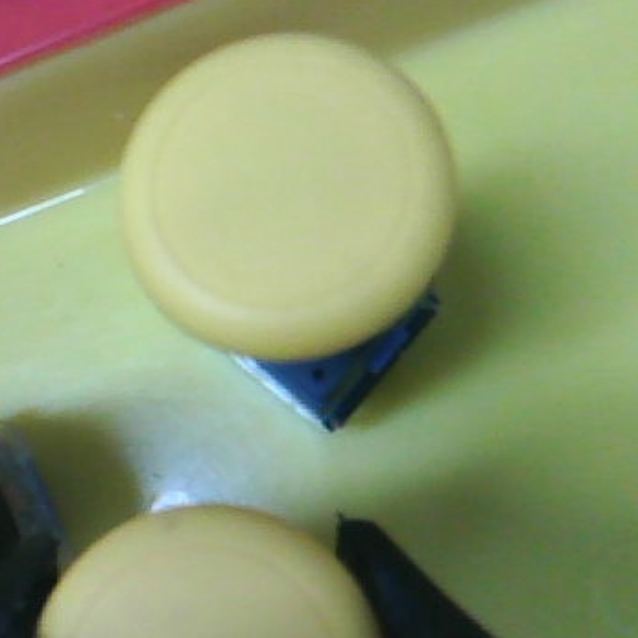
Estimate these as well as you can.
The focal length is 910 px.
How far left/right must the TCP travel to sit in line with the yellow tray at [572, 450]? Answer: right by 6.5 cm
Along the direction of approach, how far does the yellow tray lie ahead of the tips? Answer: 5.0 cm
